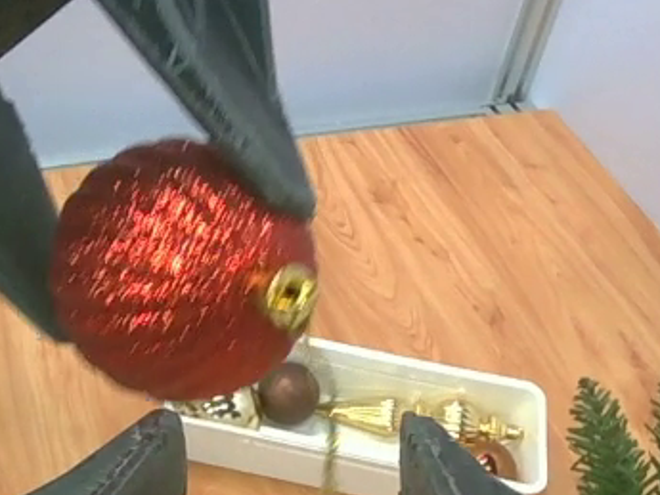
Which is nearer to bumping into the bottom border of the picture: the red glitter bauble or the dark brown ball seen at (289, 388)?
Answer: The dark brown ball
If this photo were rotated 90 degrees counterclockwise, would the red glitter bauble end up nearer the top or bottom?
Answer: Bottom
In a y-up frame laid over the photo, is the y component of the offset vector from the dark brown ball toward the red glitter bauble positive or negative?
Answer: Positive
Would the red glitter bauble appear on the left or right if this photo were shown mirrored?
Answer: Right
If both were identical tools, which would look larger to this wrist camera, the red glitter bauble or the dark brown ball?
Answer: The red glitter bauble
